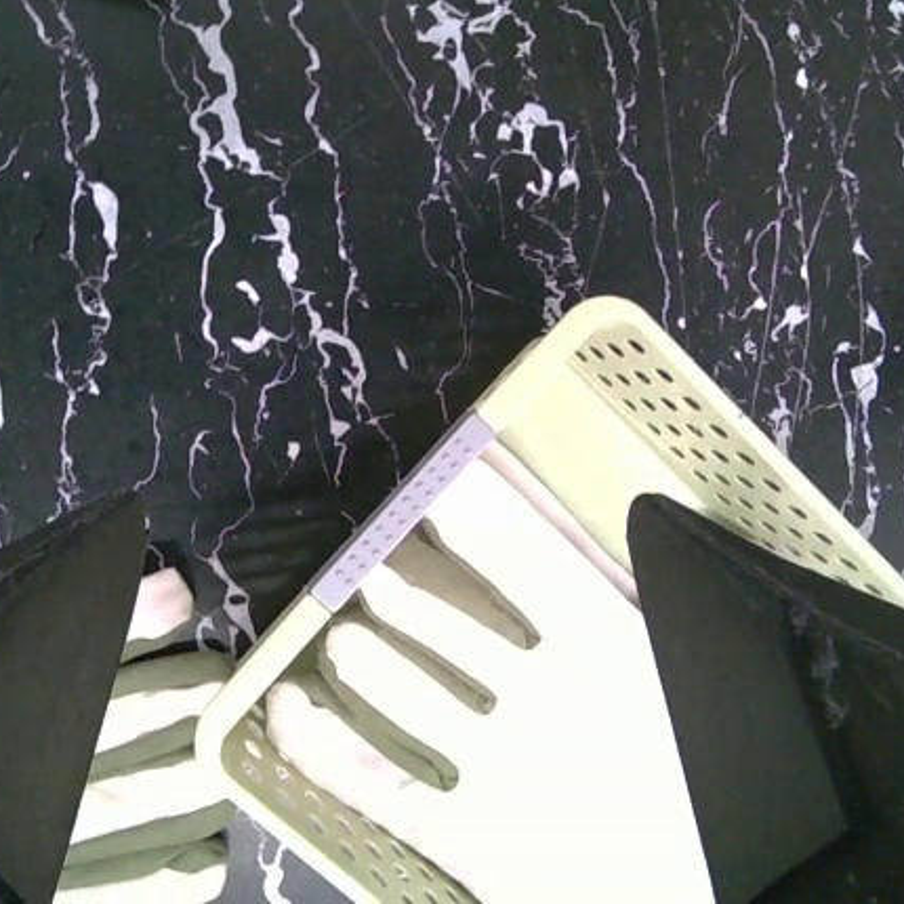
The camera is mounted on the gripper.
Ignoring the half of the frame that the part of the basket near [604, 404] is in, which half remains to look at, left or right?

left

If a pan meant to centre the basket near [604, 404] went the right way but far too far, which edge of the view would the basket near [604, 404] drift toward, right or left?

left

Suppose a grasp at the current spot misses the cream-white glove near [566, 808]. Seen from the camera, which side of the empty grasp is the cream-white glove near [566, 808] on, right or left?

right

